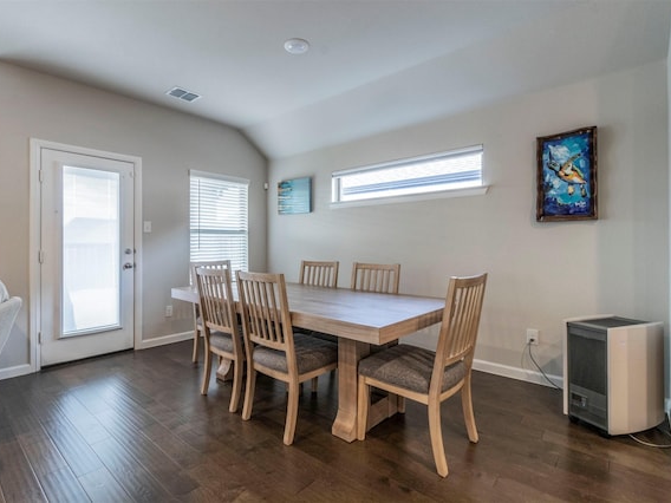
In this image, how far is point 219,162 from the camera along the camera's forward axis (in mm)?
4369

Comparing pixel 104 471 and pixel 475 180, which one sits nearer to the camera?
pixel 104 471

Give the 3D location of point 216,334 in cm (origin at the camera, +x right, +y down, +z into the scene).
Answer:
(-90, 63, 263)

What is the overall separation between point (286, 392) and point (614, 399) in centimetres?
204

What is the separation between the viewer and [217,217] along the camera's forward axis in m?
4.44

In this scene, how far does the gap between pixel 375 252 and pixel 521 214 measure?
4.70ft

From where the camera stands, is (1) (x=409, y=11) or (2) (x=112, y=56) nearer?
(1) (x=409, y=11)

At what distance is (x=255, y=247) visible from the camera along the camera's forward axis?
16.1 ft

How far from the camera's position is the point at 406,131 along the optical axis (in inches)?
141

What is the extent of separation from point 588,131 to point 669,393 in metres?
1.82

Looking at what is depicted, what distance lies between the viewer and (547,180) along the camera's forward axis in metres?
2.75

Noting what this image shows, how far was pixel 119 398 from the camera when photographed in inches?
97.2

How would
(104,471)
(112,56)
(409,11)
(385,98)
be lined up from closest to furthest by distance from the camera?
1. (104,471)
2. (409,11)
3. (112,56)
4. (385,98)

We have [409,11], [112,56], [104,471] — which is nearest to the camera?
[104,471]

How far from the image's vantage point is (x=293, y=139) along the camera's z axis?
4.38 metres

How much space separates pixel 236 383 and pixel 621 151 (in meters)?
3.08

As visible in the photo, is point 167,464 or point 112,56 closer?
point 167,464

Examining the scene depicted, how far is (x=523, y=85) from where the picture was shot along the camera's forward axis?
282cm

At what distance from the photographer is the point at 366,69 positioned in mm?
3024

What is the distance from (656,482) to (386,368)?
1.29 metres

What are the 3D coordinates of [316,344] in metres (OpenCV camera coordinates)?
(-0.13, 0.60, 2.26)

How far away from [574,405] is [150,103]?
14.9 ft

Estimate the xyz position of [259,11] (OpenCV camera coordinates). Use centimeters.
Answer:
(-49, -155, 225)
